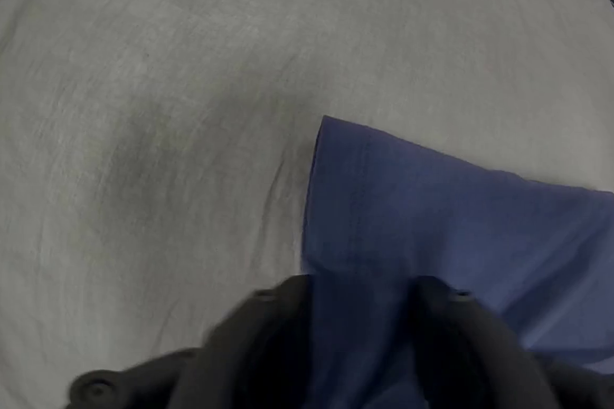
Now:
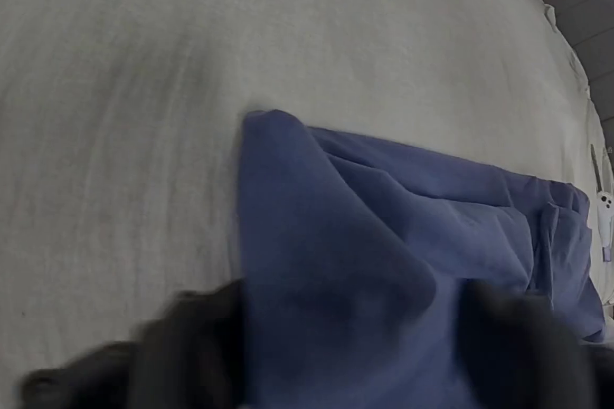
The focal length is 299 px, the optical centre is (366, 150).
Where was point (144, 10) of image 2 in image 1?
[509, 121]
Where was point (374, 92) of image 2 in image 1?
[597, 178]
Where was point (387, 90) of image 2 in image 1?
[601, 176]
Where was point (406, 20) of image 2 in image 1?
[601, 121]
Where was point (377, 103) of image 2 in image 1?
[598, 185]
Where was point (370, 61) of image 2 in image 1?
[593, 156]
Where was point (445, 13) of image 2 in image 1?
out of view
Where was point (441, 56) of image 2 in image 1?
out of view
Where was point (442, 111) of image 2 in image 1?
out of view
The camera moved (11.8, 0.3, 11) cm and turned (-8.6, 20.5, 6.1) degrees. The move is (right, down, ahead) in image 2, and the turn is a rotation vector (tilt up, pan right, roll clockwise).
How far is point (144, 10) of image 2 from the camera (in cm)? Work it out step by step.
In image 1: (509, 121)
Lens distortion: too large to triangulate
Estimated depth ~ 9.6 cm
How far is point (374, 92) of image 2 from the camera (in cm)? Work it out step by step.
In image 1: (597, 178)
Lens distortion: too large to triangulate
Estimated depth ~ 17.6 cm
